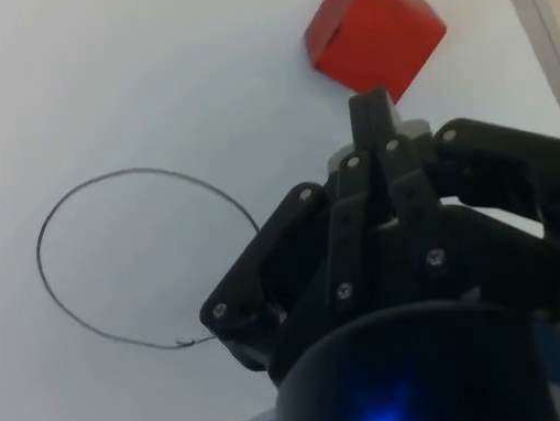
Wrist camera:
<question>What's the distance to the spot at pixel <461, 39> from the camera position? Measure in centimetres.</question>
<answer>~37.8 centimetres</answer>
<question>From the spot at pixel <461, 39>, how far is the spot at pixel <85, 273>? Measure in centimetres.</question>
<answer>~28.9 centimetres</answer>
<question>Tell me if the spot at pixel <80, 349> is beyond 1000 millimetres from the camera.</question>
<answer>No</answer>
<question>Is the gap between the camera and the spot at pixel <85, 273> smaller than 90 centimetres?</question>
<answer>Yes</answer>
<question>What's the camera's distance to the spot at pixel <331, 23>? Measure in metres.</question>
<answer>~0.333 metres</answer>
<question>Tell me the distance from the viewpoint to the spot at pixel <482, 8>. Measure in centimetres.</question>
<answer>~36.9 centimetres</answer>
